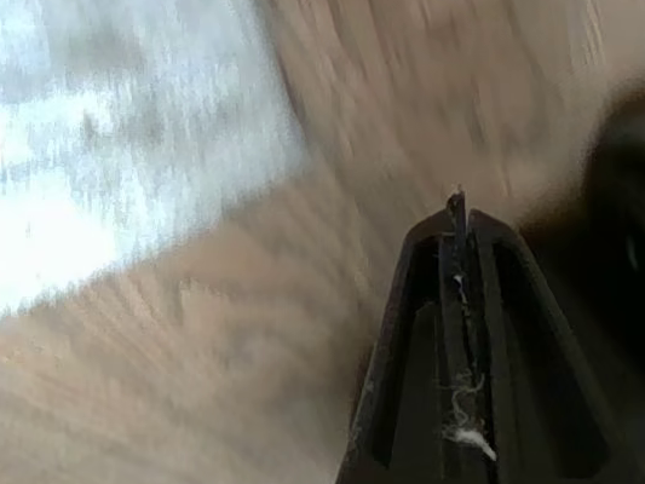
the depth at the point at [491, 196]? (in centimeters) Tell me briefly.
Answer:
In camera coordinates, the point at [491, 196] has a depth of 48.1cm.
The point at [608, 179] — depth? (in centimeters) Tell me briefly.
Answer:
The camera is separated from the point at [608, 179] by 43.5cm.
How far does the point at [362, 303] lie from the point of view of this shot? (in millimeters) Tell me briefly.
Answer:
Measured from the camera, the point at [362, 303] is 519mm away.
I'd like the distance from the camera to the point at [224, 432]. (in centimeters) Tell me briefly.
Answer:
In this image, the depth of the point at [224, 432] is roughly 58.6cm.
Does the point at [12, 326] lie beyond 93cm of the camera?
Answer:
No.
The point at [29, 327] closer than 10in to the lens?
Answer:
No.
